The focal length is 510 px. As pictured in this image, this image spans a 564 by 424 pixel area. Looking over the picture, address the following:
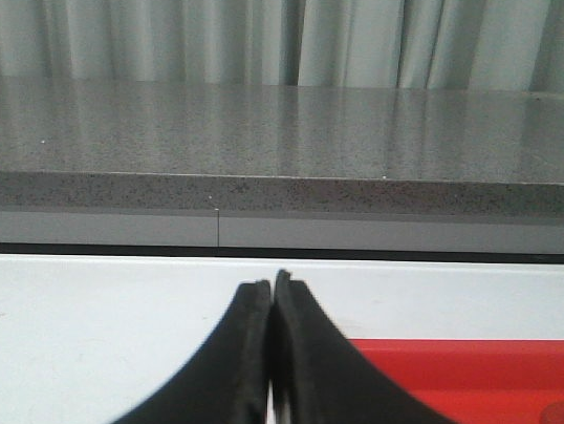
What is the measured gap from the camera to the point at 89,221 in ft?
1.85

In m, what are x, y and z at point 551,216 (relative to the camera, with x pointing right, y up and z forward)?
(0.288, -0.005, 0.559)

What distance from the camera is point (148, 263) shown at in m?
0.56

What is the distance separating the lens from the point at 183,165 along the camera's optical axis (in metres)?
0.56

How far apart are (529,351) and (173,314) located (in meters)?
0.29

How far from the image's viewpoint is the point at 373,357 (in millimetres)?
387

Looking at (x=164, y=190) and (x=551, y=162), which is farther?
(x=551, y=162)

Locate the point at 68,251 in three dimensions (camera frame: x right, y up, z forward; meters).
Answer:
(-0.241, -0.044, 0.580)

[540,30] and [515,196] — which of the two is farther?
[540,30]

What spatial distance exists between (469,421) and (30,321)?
0.36 meters

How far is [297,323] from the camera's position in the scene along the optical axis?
0.10 m

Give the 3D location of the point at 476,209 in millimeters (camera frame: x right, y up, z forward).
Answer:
(207, 3, 555)

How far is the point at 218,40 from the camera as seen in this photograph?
42.11 inches

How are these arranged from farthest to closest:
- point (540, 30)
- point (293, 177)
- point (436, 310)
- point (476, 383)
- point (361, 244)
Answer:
point (540, 30) → point (361, 244) → point (293, 177) → point (436, 310) → point (476, 383)

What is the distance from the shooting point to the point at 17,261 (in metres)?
0.55

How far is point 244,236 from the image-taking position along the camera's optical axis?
1.902ft

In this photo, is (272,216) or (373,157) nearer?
(272,216)

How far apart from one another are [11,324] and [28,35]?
85.0cm

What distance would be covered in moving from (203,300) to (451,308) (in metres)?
0.24

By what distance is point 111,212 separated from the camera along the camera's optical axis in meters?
0.56

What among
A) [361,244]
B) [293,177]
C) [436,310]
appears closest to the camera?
[436,310]

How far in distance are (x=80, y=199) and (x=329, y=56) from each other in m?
0.72

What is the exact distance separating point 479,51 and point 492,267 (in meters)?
0.72
